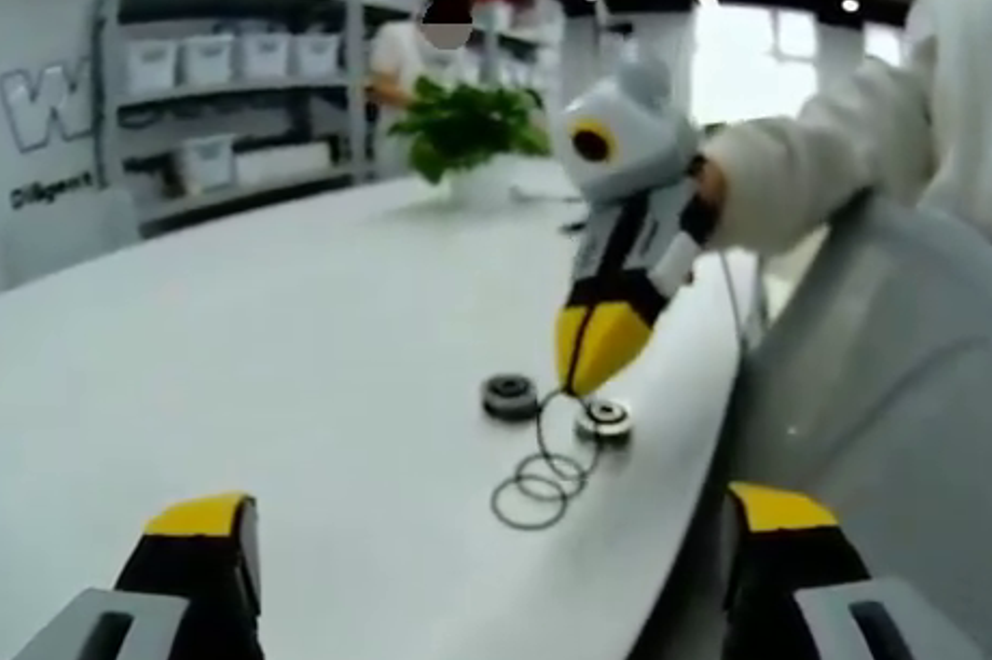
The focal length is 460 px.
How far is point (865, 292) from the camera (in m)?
0.229
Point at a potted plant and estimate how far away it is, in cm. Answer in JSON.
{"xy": [460, 128], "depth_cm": 91.9}
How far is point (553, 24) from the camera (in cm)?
433.4
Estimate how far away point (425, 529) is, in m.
0.225
